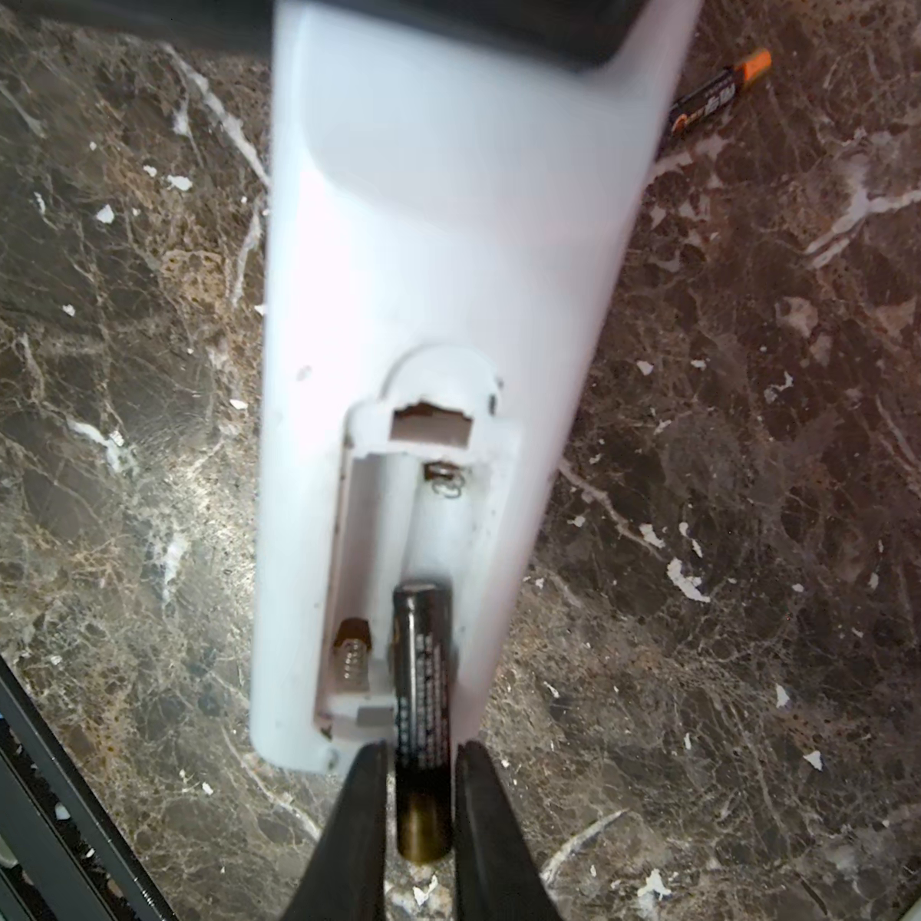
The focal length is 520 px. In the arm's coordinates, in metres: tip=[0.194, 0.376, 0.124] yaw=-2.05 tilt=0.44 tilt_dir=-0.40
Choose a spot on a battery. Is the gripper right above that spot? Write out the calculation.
Battery: at (421, 702)
Spot straight below the gripper: (411, 774)
Gap right in the image ≈ 0.002 m
Gap up in the image ≈ 0.016 m
Image right, in the arm's axes = (cos(yaw), sin(yaw)) = (cos(-2.05), sin(-2.05)) = (-0.461, -0.887)
Image up, in the arm's axes = (-sin(yaw), cos(yaw)) = (0.887, -0.461)
Move = gap right * image right + gap up * image up = 0.002 * (-0.461, -0.887) + 0.016 * (0.887, -0.461) = (0.013, -0.009) m
Goal = tip + move = (0.194, 0.376) + (0.013, -0.009) = (0.207, 0.367) m
Length of the move = sqrt(0.013^2 + (-0.009)^2) = 0.016 m
Lined up (within 0.02 m)? 0.016 < 0.02, so yes
